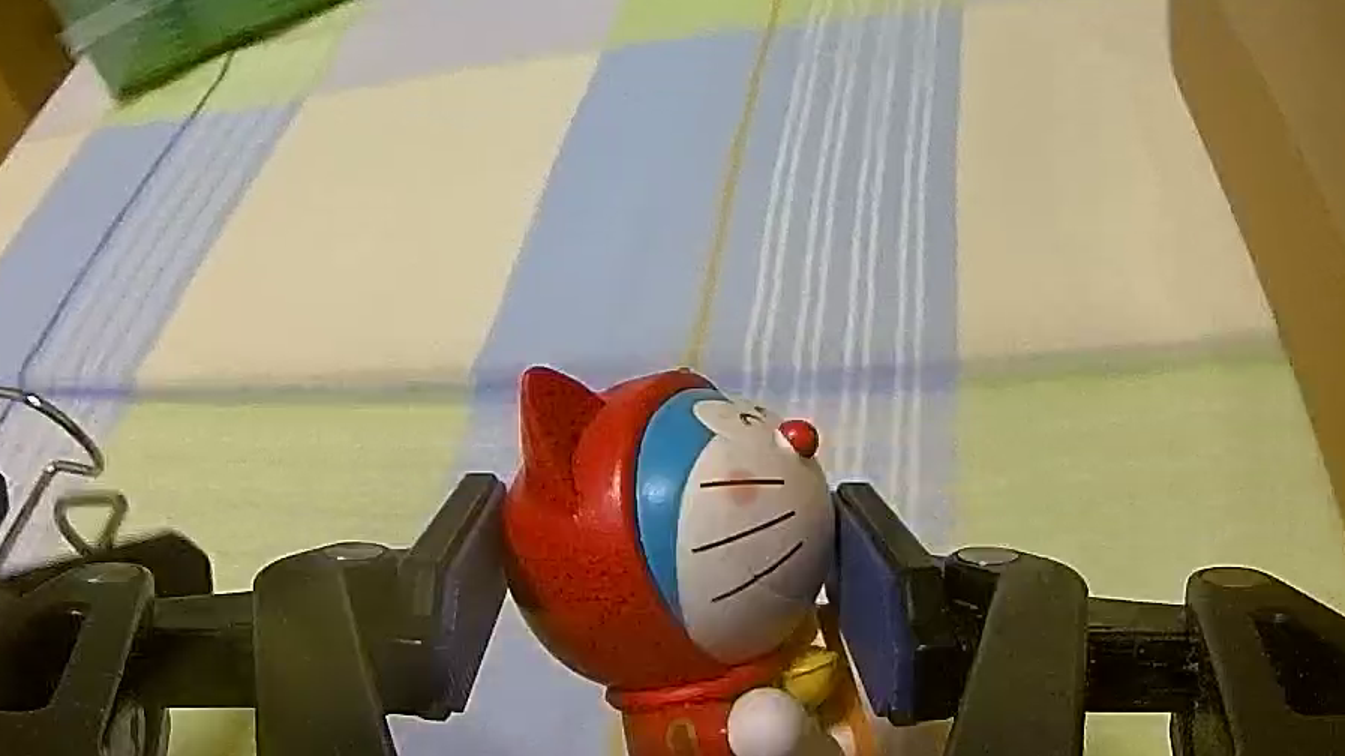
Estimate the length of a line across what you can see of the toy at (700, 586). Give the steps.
Real size ~ 3.5 cm
Edge pixels: (527, 616), (830, 564)
Size in pixels = sqrt((830 - 527)**2 + (616 - 564)**2) = 307 px
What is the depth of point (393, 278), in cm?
39.0
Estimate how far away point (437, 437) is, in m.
0.331
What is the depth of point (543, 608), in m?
0.122
